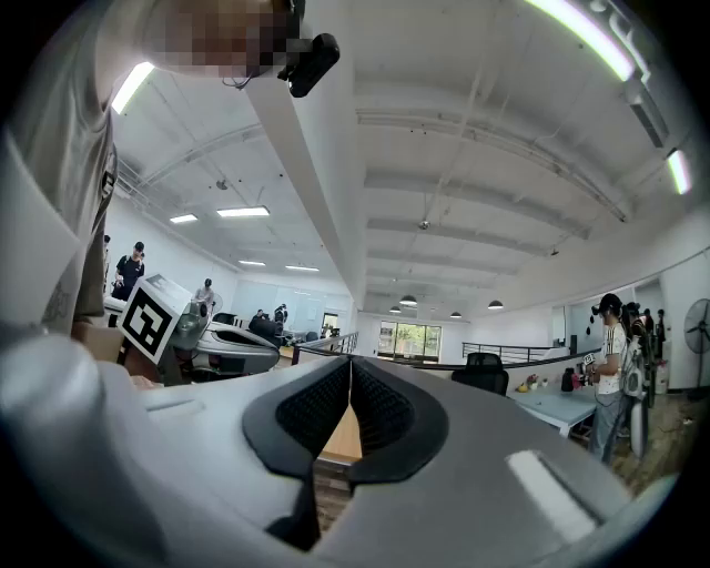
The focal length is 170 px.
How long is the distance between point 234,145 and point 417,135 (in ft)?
9.510

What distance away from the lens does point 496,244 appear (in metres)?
3.661

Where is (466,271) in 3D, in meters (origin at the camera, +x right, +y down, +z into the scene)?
(4.044, -0.234, 5.378)

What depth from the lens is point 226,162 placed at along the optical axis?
2.354 m

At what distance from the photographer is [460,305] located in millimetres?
6269

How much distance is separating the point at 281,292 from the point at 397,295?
4.696m

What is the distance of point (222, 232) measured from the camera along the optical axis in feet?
16.597

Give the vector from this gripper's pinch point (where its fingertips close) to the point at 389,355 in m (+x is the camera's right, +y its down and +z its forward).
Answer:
(1.425, 3.036, 6.109)

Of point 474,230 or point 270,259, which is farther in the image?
point 270,259

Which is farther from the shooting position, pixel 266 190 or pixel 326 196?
pixel 266 190

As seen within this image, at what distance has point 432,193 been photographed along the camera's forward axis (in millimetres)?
2523

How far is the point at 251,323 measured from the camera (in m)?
1.748

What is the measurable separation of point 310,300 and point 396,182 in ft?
15.995

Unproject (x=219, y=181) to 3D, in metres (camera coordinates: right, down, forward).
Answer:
(-2.034, -1.453, 1.909)

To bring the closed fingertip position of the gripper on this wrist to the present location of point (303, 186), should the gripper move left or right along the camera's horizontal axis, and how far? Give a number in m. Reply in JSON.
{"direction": "left", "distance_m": 0.368}

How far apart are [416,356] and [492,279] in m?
4.330

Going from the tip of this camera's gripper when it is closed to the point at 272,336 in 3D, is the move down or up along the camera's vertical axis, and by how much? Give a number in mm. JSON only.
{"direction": "down", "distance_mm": 623}

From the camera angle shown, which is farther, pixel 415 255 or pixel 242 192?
pixel 415 255

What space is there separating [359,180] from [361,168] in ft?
0.624

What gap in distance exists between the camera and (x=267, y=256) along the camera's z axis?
20.485ft

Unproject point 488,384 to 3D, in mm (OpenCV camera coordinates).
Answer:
(1108, 880, 1020)

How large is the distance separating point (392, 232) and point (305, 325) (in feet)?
14.091

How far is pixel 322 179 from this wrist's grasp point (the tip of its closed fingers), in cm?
129.6

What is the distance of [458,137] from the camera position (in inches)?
55.60

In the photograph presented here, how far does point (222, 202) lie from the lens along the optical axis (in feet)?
11.643

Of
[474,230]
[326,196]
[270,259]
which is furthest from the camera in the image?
[270,259]

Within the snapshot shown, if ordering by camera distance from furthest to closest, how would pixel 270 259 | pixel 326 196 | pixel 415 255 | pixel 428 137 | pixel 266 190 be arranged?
pixel 270 259 → pixel 415 255 → pixel 266 190 → pixel 428 137 → pixel 326 196
